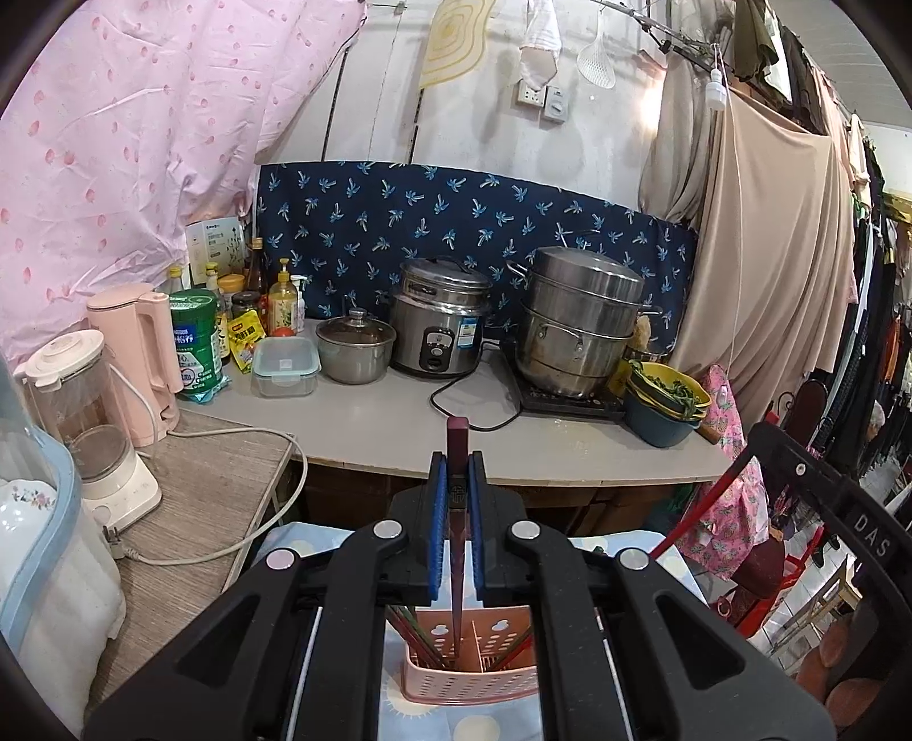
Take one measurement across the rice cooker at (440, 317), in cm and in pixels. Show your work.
Real size ≈ 22.5 cm
Endpoints: (391, 307), (482, 327)
Apparent size = √((482 - 391)² + (327 - 307)²) = 93 px
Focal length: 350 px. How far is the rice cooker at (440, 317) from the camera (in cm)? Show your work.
Distance = focal length · real size / apparent size = 350 · 22.5 / 93 = 84.7 cm
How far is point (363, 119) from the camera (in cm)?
87.8
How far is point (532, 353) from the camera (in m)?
0.805
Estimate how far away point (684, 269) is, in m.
0.976
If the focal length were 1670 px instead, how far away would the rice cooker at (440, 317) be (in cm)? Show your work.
Distance = focal length · real size / apparent size = 1670 · 22.5 / 93 = 404.0 cm
